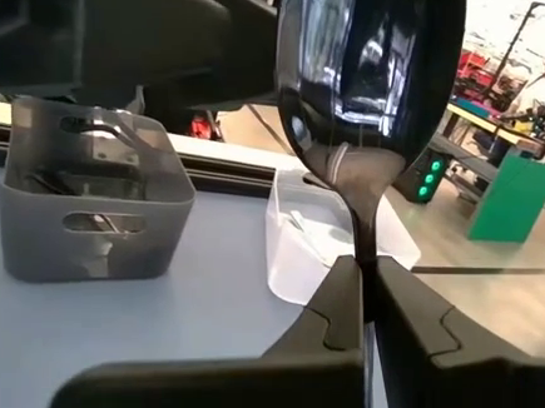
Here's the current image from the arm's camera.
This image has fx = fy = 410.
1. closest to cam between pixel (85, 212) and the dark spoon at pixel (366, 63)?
The dark spoon at pixel (366, 63).
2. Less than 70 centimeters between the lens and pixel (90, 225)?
Yes.
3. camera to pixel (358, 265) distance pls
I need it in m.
About 0.10 meters.
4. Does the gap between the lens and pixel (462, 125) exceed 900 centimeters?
No.
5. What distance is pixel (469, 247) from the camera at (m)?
About 2.92 meters.
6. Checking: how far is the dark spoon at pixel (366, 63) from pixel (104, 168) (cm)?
About 44 centimeters.
